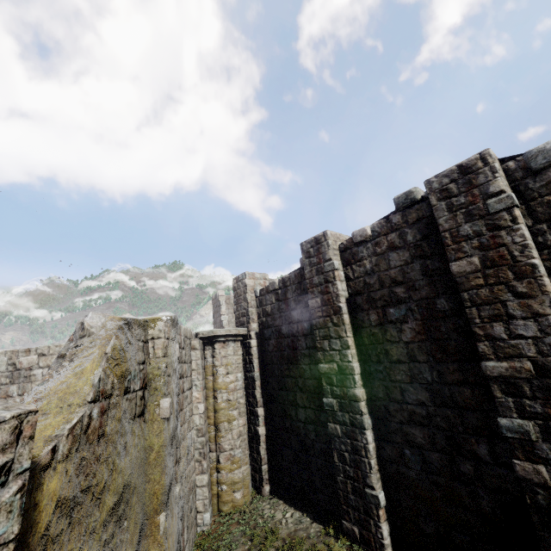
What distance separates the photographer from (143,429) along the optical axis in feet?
15.6

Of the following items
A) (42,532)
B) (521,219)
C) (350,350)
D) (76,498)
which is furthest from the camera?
(350,350)

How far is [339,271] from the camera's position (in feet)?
27.5

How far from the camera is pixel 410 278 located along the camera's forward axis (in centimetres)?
686

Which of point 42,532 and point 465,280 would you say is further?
point 465,280

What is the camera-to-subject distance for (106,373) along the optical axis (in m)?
3.47

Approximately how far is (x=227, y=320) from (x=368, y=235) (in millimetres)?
15762

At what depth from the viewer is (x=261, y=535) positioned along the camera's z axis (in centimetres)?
799

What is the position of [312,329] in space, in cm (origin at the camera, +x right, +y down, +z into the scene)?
(127, 182, 933)

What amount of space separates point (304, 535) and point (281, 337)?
5725 millimetres

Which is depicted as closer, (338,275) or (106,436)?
(106,436)

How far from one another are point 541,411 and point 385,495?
166 inches

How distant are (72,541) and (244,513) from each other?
8.62 metres

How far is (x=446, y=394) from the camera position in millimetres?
6023

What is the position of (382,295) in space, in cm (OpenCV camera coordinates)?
(288, 54, 740)

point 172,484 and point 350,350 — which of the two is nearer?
point 172,484

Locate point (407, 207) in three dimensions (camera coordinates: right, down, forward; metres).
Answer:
(3.37, -1.73, 7.04)

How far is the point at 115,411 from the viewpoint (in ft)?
12.2

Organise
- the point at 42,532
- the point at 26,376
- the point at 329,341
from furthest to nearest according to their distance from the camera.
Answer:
1. the point at 26,376
2. the point at 329,341
3. the point at 42,532

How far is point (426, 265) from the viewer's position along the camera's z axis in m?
6.57

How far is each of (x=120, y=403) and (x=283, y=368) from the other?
7159mm

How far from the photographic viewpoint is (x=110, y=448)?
3.46 meters

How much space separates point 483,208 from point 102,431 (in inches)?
288
